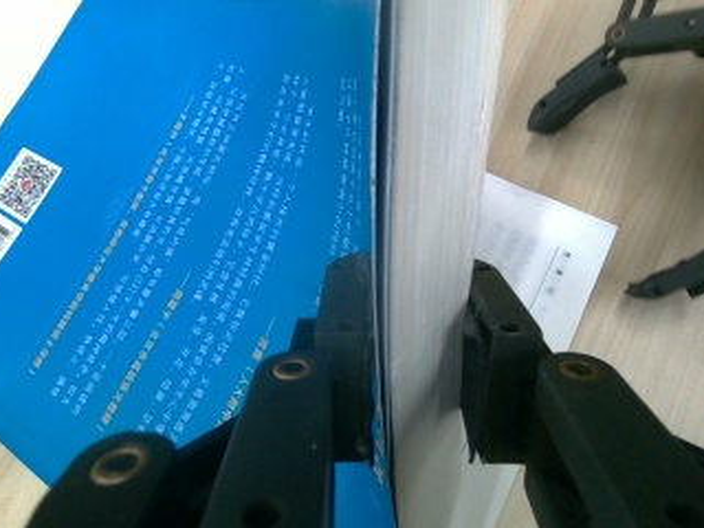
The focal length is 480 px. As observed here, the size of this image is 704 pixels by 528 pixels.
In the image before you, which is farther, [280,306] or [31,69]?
[31,69]

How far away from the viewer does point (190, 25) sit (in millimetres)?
243

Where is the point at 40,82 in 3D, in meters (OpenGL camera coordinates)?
(-0.155, 0.090, -0.239)

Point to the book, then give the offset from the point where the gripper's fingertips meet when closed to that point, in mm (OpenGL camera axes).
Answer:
(168, 221), offset (-96, 27, -107)

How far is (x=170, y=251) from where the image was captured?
0.218 meters

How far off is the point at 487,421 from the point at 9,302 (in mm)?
224

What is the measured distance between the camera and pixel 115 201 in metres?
0.224

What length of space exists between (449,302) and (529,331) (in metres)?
0.015

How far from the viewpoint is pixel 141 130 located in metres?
0.231

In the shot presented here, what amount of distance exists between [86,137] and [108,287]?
0.076 m

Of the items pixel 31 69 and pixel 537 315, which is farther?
pixel 31 69

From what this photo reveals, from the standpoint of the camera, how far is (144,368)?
0.206 metres

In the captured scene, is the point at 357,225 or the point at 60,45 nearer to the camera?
the point at 357,225

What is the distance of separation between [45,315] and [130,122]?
9.8cm

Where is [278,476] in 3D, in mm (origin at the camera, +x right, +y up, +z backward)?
(-8, -23, -52)

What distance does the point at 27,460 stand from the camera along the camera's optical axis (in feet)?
0.661

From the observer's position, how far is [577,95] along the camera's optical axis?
0.197m

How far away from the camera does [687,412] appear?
0.195 meters
